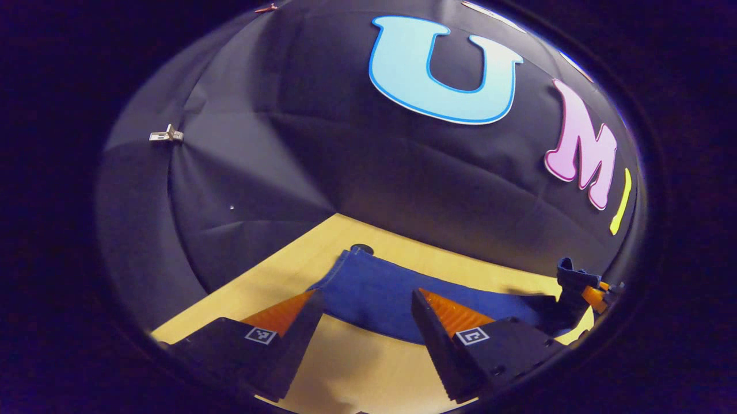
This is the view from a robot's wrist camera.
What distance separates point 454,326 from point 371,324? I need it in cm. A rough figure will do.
19 centimetres

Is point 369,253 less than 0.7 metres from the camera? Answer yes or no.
yes

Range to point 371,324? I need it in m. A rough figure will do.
0.23 metres

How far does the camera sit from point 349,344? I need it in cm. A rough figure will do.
19 centimetres

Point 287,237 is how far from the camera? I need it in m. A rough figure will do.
0.46 metres

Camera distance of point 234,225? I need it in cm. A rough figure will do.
44 centimetres

